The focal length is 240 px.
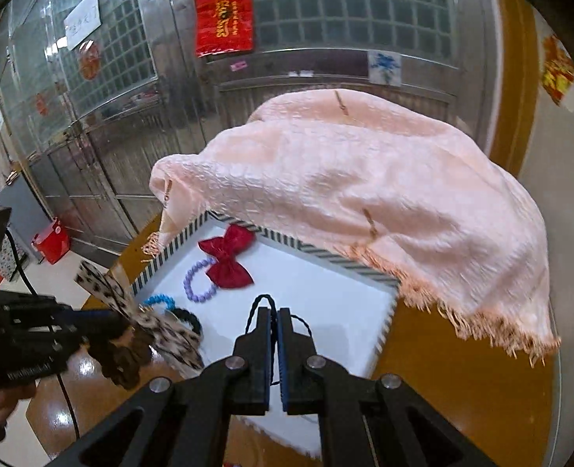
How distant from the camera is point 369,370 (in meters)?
0.21

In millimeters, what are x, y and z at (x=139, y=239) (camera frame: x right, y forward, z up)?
(-307, 434, -7)

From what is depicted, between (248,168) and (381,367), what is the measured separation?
0.33 metres

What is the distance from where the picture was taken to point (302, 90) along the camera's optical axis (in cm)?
51.9

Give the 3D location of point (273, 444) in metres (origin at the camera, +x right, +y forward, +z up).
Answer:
(-0.010, 0.178, -0.216)

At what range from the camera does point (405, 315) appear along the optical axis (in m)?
0.28

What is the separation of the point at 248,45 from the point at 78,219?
1.98 meters

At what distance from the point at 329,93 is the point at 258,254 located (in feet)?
1.20

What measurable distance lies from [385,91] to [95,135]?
3.901 ft

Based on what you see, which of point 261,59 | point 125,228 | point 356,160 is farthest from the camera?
point 125,228

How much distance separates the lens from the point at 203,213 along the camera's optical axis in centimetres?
39.2

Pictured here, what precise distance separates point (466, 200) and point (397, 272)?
144 mm

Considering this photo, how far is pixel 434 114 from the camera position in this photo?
450 millimetres

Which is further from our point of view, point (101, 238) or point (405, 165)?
point (101, 238)

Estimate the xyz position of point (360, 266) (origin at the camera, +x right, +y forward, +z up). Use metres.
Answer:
(0.094, 0.295, -0.041)

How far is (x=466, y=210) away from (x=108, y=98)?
1.14 m

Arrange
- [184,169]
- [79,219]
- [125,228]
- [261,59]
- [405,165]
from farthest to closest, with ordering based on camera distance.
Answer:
[79,219], [125,228], [261,59], [184,169], [405,165]

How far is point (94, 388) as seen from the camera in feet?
0.68

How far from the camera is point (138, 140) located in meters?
0.78

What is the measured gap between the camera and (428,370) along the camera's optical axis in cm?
21.9

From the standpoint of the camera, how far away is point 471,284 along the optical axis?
24.9cm

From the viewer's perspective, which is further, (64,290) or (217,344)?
(64,290)
